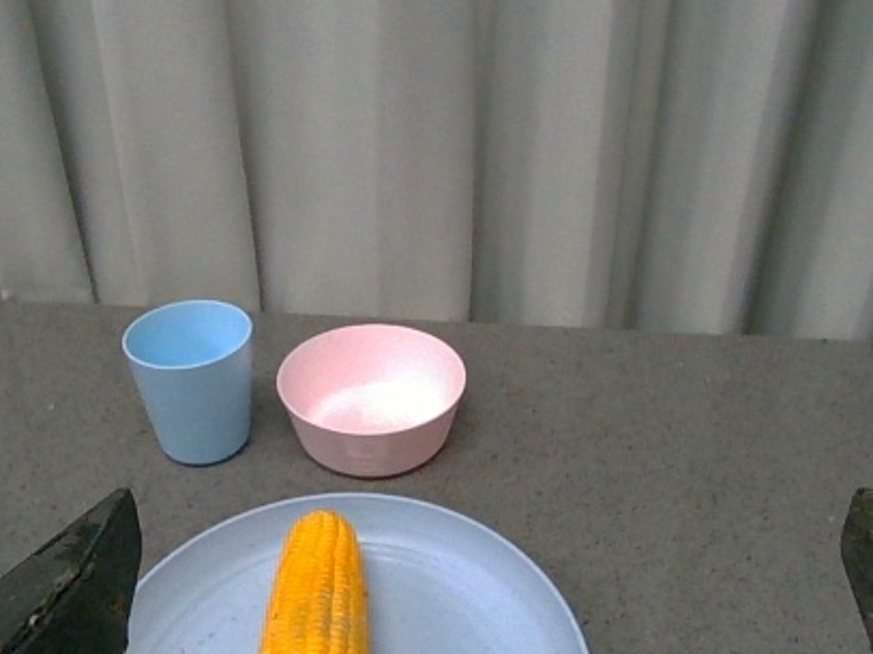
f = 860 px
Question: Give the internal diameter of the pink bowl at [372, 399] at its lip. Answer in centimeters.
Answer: 11.0cm

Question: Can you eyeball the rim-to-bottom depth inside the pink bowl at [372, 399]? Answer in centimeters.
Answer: 4.2cm

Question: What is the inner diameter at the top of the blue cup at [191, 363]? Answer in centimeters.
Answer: 7.1cm

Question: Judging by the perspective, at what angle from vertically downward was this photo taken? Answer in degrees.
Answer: 59 deg

